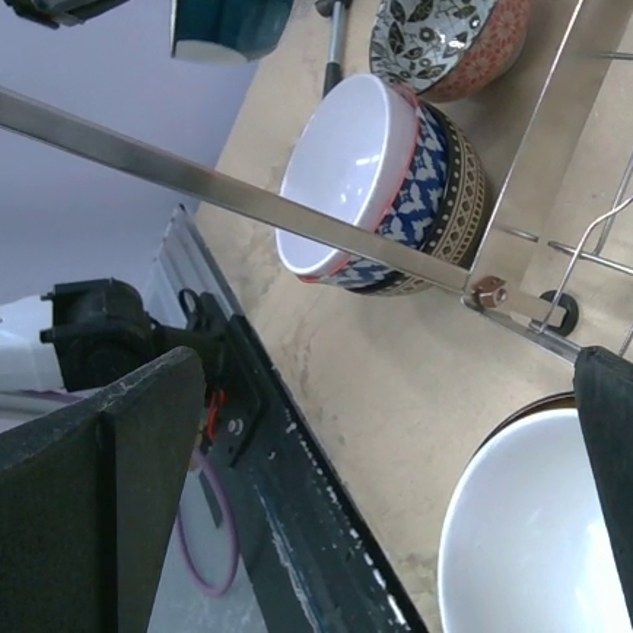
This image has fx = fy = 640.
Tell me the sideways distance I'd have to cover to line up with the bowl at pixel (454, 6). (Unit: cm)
Right: 4cm

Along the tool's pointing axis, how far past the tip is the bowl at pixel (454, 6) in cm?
32cm

